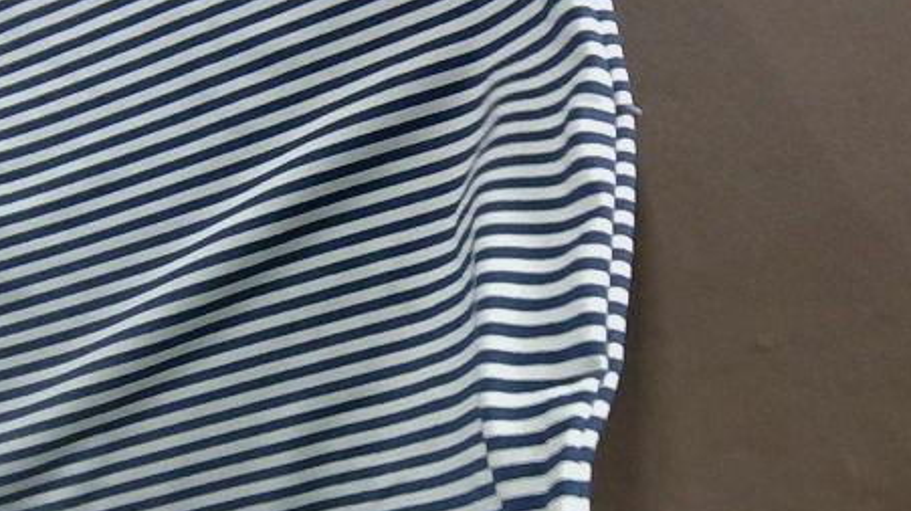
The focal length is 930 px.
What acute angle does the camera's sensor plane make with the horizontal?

14 deg

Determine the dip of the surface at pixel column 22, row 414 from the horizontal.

9 deg

